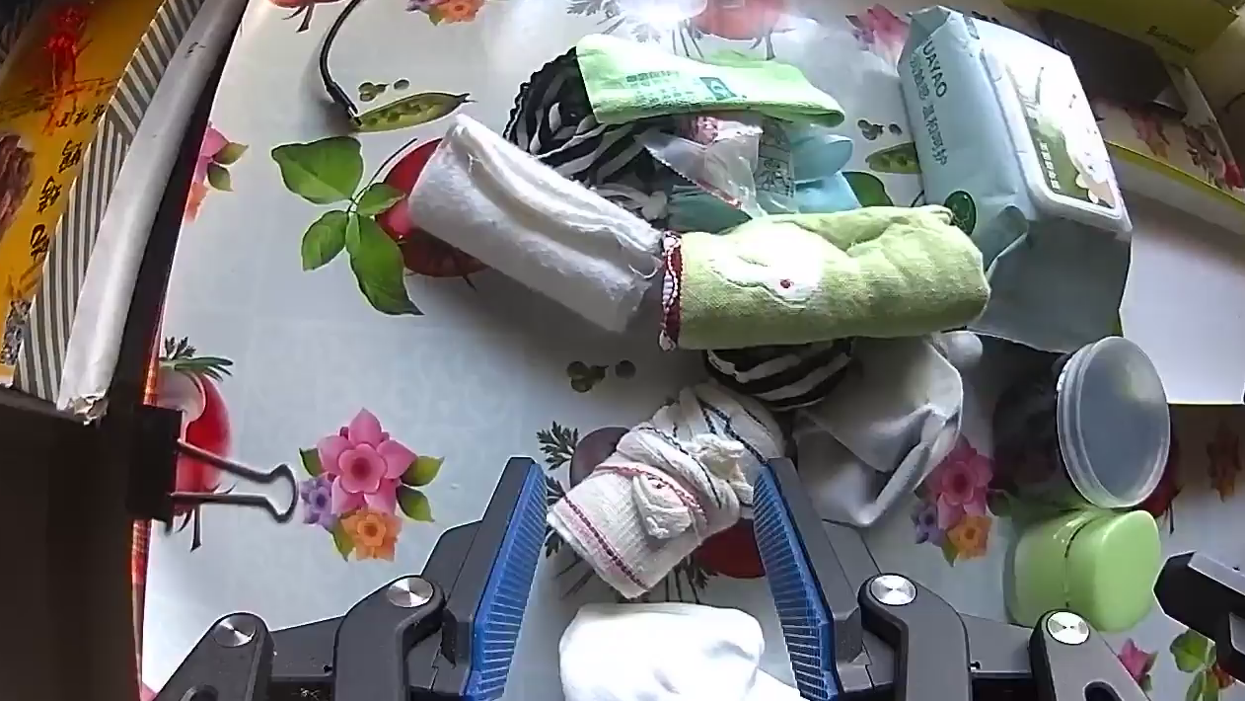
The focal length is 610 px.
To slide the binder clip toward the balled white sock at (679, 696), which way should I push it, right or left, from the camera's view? right
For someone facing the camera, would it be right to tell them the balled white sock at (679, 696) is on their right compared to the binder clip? no
